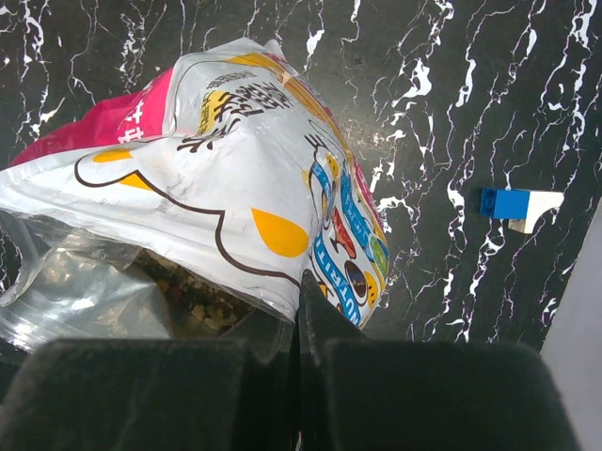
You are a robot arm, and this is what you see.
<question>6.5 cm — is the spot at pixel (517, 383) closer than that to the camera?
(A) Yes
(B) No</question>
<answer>A</answer>
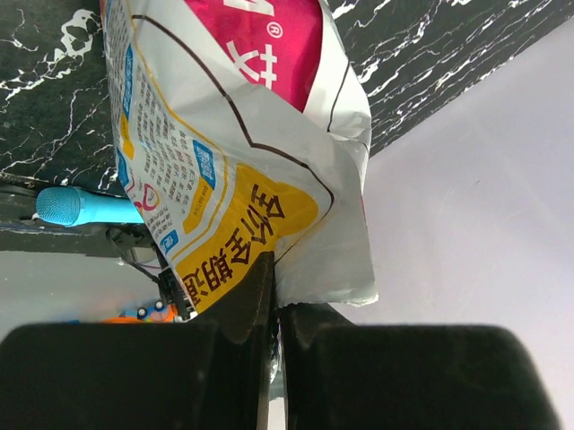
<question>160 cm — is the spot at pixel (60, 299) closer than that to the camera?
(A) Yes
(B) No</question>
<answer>A</answer>
